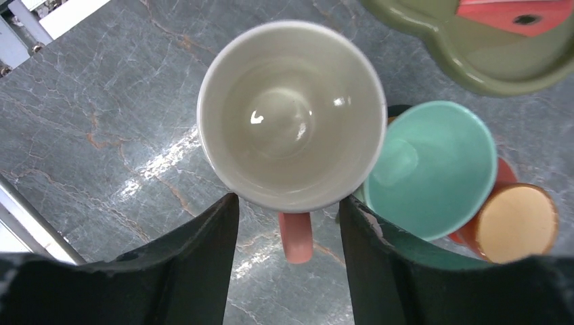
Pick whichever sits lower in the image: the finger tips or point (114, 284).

Point (114, 284)

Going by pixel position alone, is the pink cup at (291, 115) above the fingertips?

Yes

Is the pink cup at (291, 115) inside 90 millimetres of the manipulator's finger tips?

Yes

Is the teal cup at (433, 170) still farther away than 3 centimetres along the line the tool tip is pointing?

Yes

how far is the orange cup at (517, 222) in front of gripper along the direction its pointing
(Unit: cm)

1.7 centimetres

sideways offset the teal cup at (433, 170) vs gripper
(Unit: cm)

Right 11.6 centimetres

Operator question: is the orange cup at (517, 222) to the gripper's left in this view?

No

